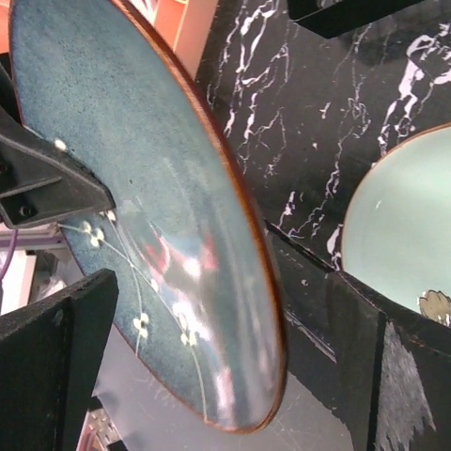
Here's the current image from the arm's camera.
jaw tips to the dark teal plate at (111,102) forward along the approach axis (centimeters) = 7
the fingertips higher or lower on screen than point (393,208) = lower
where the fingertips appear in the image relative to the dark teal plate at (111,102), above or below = below
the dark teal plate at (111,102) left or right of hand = left
